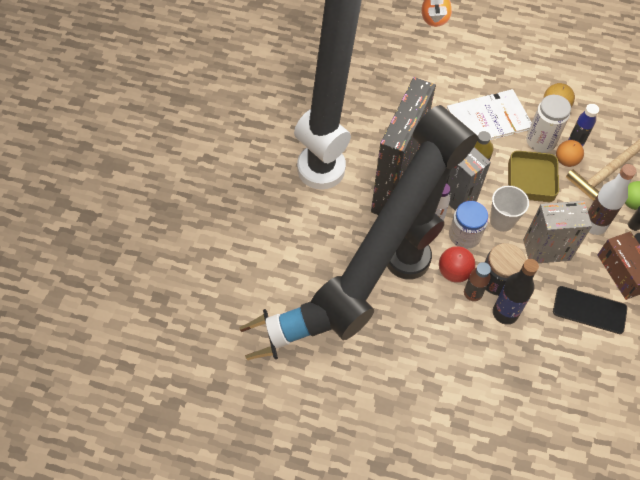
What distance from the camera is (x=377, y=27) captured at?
2.198 metres

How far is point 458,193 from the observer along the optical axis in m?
1.847

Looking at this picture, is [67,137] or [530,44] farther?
[530,44]

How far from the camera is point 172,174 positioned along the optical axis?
1.948 m

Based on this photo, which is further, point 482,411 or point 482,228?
point 482,228

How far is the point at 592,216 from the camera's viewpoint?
6.035 ft

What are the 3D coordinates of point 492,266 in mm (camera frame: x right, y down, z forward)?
(377, 58, 1722)

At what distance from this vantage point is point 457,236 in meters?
1.822

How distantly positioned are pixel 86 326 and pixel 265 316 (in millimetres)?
495

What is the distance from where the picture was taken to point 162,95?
6.787ft

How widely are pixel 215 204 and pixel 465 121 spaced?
2.217 feet

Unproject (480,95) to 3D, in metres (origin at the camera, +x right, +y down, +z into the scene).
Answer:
(0.425, -0.383, 2.085)

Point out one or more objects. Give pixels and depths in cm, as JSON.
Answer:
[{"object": "tray", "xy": [534, 175], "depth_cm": 195.9}]

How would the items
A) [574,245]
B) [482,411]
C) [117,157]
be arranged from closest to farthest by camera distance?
[482,411] < [574,245] < [117,157]

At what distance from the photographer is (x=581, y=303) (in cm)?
178.4

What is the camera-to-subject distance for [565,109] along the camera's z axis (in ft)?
6.184

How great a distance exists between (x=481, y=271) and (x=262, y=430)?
573 millimetres

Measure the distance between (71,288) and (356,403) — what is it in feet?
2.282
